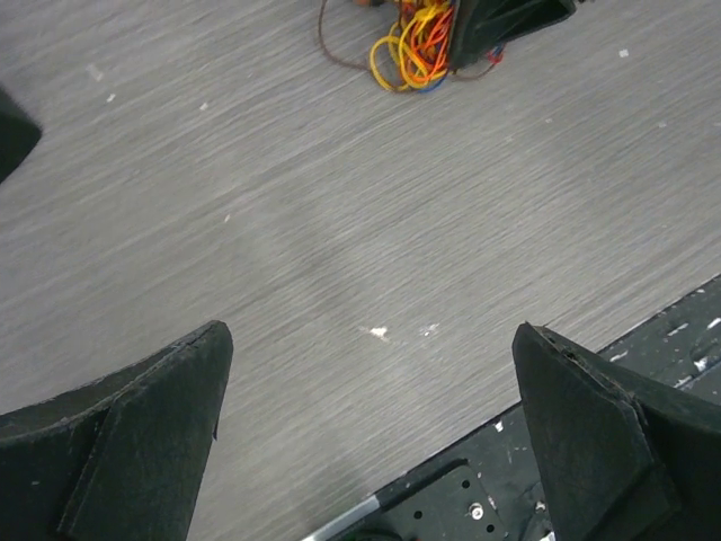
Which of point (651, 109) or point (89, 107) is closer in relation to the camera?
point (89, 107)

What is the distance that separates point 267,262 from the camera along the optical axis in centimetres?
33.1

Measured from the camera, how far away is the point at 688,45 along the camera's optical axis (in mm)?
361

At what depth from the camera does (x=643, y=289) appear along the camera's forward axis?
365 mm

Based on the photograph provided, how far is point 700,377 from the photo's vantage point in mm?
370

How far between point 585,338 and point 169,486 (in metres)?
0.33

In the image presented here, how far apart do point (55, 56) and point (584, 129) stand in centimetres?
35.9

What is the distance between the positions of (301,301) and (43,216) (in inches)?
6.62

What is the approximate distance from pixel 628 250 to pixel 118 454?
375mm

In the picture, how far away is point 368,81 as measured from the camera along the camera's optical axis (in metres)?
0.33

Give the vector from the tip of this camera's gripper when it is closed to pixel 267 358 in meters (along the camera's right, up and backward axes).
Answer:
(-0.068, -0.041, -0.185)

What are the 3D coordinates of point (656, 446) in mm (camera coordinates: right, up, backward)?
(46, -27, -72)

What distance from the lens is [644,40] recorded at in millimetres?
356

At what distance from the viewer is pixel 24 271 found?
313 mm

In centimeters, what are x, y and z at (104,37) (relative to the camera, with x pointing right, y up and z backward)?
(-16.0, 14.6, -31.3)

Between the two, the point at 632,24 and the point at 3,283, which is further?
the point at 632,24

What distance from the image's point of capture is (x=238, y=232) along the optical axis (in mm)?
328

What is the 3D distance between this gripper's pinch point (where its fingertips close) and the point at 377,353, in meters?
0.20

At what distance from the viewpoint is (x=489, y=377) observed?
353mm

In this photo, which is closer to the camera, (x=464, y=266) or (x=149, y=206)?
(x=149, y=206)

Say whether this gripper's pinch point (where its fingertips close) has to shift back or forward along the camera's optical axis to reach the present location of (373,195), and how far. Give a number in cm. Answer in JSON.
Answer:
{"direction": "forward", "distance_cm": 18.8}

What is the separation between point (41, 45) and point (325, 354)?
26.2 cm

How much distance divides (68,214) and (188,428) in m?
0.26

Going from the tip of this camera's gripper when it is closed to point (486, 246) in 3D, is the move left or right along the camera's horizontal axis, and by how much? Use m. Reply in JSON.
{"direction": "right", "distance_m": 0.086}

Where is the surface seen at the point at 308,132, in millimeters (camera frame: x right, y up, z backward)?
(-35, 93, -330)
